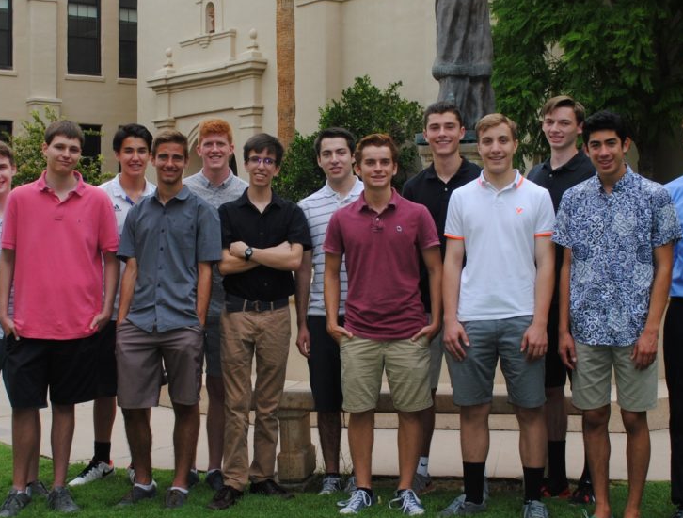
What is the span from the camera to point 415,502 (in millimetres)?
5557

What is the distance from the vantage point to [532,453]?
17.6 ft

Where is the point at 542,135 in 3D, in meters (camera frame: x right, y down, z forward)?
(3.08, -1.90, 15.99)

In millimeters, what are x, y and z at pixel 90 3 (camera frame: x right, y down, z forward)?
(-7778, -7925, 32504)

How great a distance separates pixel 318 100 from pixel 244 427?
1728 cm

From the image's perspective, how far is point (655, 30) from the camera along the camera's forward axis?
51.1ft

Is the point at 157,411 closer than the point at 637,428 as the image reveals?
No

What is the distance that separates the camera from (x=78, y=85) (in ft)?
106

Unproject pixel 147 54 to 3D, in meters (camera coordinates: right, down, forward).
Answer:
(-5.41, -5.70, 29.20)

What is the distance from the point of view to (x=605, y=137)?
5.08 m

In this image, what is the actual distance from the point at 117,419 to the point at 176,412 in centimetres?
288

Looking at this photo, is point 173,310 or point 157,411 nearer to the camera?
point 173,310

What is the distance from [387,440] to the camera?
24.5ft

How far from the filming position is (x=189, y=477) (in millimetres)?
6165

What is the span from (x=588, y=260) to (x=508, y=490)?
170 cm

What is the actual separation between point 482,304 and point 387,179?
839 millimetres

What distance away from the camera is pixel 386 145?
5596mm

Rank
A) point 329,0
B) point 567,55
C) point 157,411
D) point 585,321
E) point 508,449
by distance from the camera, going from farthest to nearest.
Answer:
point 329,0, point 567,55, point 157,411, point 508,449, point 585,321

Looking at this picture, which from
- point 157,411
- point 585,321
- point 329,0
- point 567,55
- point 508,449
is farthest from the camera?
point 329,0

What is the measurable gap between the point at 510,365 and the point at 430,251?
0.73 metres

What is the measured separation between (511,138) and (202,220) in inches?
69.2

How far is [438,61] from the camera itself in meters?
9.80
